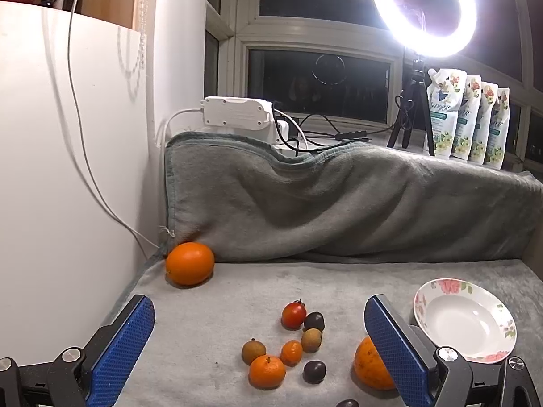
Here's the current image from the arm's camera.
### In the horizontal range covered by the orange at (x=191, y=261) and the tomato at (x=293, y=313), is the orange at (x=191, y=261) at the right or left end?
left

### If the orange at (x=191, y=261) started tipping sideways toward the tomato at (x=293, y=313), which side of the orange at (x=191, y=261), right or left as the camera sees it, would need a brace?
right

